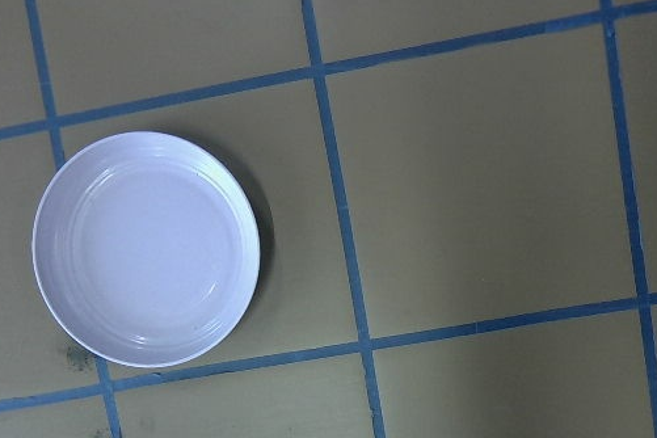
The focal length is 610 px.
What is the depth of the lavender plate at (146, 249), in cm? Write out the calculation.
Real span ≈ 20.0 cm
Edges: (145, 131), (145, 367)
Span in pixels = 367 − 131 = 236 px
Depth = focal length × real span / span in pixels = 610 × 20.0 / 236 = 51.7 cm
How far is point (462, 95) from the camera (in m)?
0.509
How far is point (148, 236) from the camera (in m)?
0.532
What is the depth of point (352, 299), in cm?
53.0
